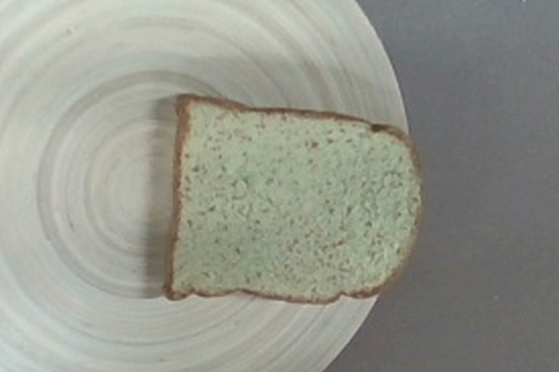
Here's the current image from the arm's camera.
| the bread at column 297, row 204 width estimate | 14.3 cm |
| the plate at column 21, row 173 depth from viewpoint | 43.7 cm |
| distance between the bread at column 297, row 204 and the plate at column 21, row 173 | 15.8 cm |
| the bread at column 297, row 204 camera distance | 45.5 cm |
